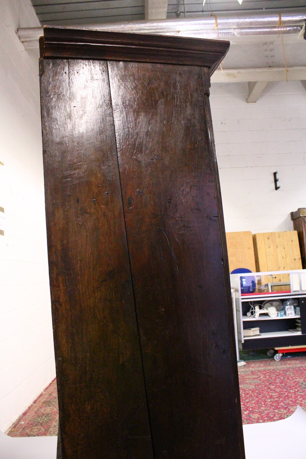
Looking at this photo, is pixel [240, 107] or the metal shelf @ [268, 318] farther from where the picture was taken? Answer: pixel [240, 107]
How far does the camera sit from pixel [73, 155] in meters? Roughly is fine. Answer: 2.1
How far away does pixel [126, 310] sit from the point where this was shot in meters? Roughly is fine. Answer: 2.0
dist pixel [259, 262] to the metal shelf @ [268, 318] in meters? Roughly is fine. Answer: 1.5
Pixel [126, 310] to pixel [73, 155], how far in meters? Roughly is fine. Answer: 0.7
